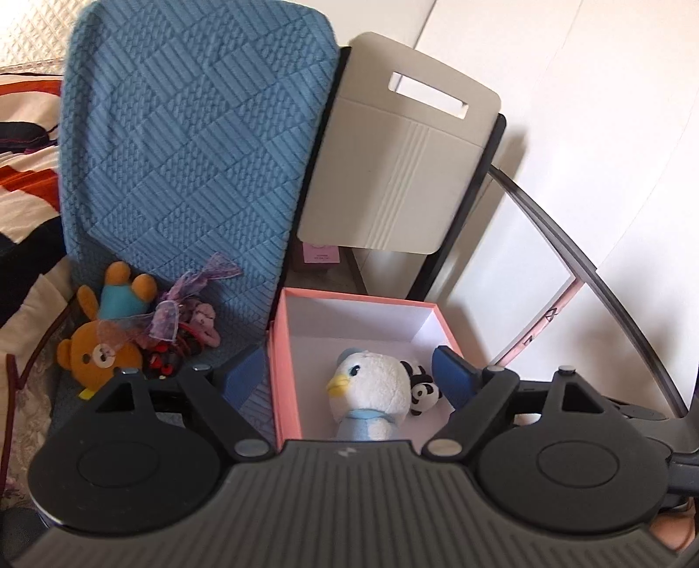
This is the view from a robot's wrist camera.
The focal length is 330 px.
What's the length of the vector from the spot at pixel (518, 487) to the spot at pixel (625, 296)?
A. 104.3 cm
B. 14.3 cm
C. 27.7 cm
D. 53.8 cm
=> D
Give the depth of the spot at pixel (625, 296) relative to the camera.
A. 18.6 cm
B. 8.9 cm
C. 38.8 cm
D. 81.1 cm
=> C
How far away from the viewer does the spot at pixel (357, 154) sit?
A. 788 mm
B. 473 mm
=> B
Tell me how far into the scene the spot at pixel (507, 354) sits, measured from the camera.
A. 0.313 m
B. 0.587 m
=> B
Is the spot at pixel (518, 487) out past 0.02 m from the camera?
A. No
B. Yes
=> B
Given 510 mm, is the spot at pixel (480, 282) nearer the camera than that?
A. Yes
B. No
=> B
